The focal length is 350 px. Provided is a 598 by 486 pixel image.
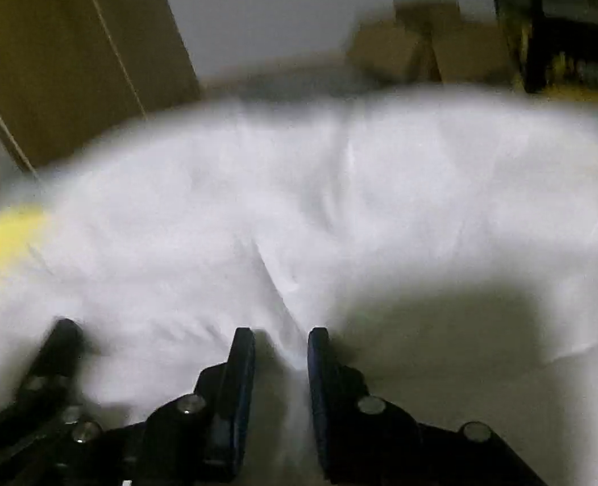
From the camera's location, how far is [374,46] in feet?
3.508

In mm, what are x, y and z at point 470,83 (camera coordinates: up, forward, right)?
(574, 1067, 618)

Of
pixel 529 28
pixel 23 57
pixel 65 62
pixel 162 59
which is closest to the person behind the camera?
pixel 23 57

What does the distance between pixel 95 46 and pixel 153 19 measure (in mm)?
497

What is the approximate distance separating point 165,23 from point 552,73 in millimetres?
1740

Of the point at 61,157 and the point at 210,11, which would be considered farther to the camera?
the point at 210,11

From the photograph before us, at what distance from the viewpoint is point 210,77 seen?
1.759 m

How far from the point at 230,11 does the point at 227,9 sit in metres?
0.017

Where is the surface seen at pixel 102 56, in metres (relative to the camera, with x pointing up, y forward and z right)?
(0.637, 0.935, -0.655)

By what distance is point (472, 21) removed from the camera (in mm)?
1056

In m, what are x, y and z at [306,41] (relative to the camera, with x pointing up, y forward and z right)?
(1.010, 1.561, 0.043)

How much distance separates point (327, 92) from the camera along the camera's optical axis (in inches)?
54.43

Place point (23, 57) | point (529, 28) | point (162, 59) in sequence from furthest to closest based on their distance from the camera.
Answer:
1. point (162, 59)
2. point (529, 28)
3. point (23, 57)

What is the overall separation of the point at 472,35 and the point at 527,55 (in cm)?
28.6

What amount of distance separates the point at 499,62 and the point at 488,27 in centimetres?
15.7

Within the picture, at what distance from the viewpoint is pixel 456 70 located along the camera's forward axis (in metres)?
1.019

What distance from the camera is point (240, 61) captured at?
5.494 feet

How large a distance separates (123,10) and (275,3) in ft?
2.403

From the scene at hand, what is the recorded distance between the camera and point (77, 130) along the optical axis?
0.848m

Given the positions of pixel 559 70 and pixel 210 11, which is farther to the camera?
pixel 210 11

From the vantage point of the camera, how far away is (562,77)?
1.040 metres

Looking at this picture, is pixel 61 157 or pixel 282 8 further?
pixel 282 8

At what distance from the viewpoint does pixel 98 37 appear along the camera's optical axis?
895 mm
